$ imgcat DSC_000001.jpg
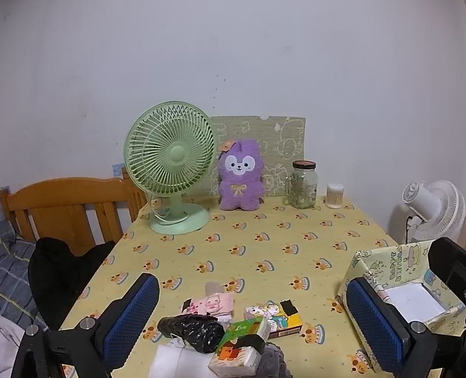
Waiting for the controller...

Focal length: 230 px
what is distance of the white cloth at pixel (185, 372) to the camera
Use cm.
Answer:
19.3 cm
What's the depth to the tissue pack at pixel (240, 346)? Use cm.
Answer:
19.0 cm
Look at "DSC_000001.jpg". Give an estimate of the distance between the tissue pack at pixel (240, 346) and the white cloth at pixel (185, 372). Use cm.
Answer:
8.0 cm
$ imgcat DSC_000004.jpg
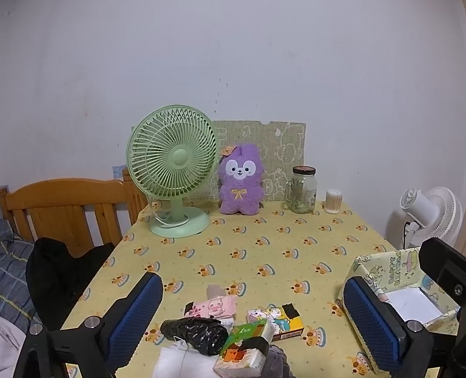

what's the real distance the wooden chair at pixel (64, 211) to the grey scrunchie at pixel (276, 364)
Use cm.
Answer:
96.0 cm
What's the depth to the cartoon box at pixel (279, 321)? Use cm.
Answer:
27.3 cm
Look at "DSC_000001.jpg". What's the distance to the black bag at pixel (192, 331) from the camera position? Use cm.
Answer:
23.9 cm
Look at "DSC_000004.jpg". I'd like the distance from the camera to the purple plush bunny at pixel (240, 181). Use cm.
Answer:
67.3 cm
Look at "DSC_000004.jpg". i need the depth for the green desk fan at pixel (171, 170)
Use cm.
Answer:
47.5 cm
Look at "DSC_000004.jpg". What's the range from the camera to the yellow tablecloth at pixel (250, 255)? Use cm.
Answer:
47.7 cm
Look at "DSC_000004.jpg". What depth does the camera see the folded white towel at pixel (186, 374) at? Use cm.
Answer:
19.3 cm
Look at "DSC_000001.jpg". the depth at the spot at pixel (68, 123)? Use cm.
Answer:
69.4 cm
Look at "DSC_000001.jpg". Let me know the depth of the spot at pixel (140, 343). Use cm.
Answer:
25.2 cm
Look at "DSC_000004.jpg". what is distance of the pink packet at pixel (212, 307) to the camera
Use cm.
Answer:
30.6 cm
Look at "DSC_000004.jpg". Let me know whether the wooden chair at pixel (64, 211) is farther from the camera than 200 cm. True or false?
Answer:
False
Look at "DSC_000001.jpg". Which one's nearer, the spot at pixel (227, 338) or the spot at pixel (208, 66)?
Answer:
The spot at pixel (227, 338)
